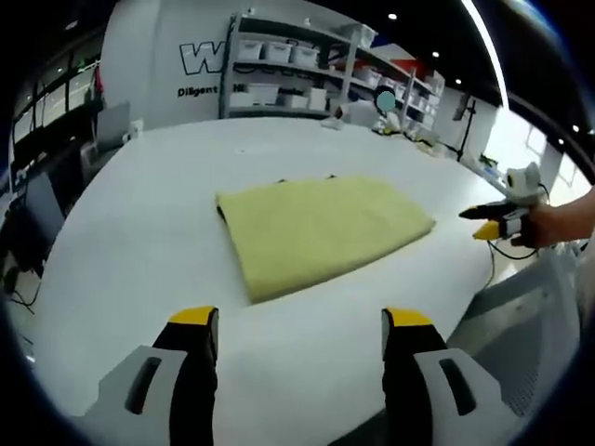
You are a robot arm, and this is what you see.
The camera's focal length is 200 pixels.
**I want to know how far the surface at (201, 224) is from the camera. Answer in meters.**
0.257m

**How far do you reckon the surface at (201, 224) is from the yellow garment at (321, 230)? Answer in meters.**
0.175m

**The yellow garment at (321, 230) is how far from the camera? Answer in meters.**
0.285m

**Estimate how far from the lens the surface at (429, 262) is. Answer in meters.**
0.260m

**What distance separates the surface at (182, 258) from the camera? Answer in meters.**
0.205m

